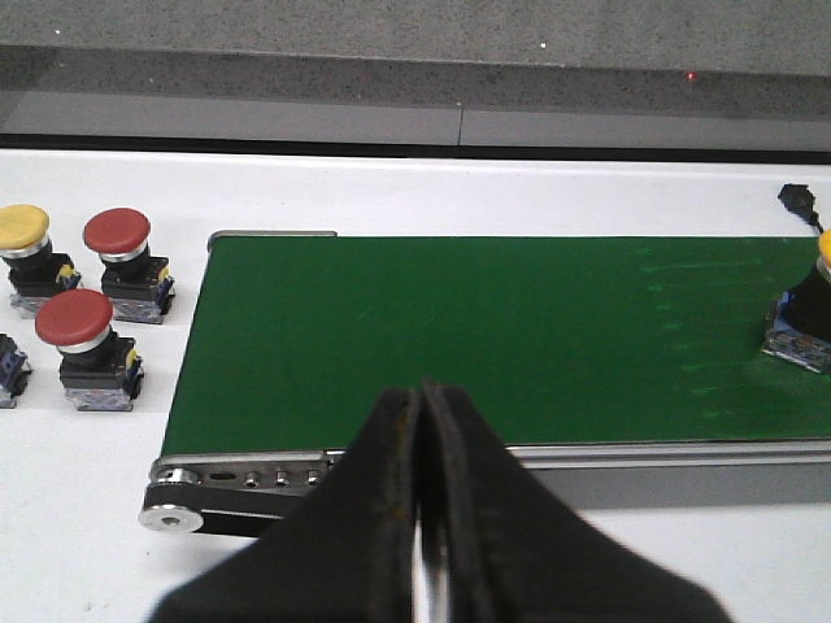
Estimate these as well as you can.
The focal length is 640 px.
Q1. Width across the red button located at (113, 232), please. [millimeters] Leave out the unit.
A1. 36

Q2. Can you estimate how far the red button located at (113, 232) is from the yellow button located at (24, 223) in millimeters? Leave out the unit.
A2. 54

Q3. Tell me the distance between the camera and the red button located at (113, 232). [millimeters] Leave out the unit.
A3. 385

